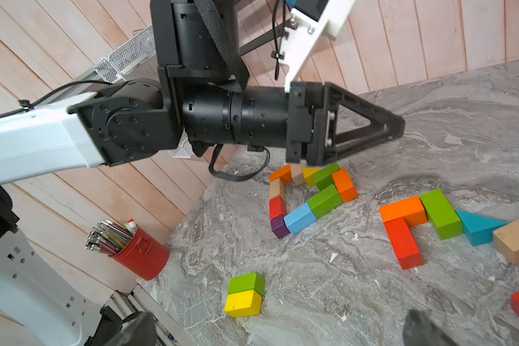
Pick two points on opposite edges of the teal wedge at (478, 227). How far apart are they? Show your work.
Physical size ≈ 3.7 cm
Edges: (474, 245), (481, 216)
Size in pixels = √((481 - 474)² + (245 - 216)²) = 30 px
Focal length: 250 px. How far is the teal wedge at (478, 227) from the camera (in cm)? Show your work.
Depth = focal length · physical size / size in pixels = 250 · 3.7 / 30 = 30.8 cm
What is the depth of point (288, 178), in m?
0.630
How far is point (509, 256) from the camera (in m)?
0.295
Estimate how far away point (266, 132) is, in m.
0.241
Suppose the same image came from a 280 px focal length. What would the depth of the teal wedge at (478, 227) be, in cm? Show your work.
Depth = focal length · physical size / size in pixels = 280 · 3.7 / 30 = 34.5 cm
